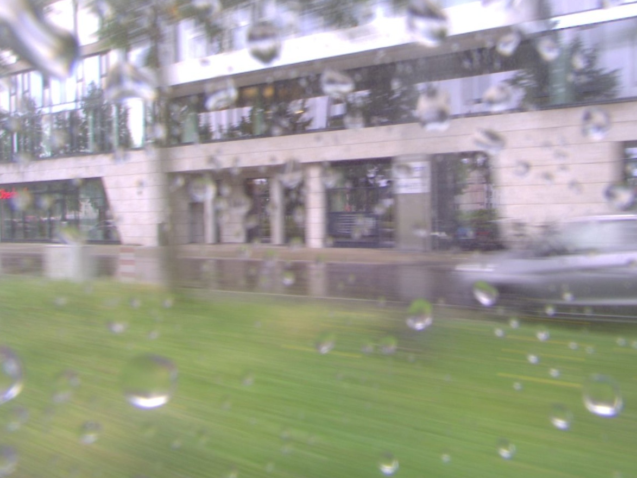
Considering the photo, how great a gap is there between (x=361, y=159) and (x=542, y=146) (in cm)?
717

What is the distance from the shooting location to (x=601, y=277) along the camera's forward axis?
237 inches

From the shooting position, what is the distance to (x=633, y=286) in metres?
5.81

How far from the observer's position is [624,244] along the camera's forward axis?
594cm

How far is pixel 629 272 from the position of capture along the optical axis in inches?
229

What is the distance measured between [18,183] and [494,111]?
29.7 meters

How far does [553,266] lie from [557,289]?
0.86 feet

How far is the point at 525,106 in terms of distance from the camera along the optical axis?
57.0 feet

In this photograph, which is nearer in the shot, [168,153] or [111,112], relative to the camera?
[168,153]

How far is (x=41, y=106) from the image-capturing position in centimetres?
3305

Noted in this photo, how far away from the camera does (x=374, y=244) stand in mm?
21038

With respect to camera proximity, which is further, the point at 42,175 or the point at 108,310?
the point at 42,175

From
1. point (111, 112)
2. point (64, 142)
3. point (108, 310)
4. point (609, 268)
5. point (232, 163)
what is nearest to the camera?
point (609, 268)

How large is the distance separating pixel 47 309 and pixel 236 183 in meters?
19.7

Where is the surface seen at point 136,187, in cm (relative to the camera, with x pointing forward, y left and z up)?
(2820, 910, 253)

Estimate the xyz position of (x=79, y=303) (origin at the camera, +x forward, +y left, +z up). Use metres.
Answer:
(8.00, 3.34, -0.87)

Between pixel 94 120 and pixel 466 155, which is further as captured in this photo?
pixel 94 120

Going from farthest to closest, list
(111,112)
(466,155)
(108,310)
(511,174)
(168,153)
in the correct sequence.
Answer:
(111,112) → (466,155) → (511,174) → (108,310) → (168,153)

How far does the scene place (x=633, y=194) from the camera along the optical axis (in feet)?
50.5

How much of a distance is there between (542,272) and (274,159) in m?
17.7

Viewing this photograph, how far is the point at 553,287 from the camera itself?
6329 mm

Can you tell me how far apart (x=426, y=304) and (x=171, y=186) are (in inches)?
169

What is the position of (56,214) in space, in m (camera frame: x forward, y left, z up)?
(33.45, 15.29, 1.45)
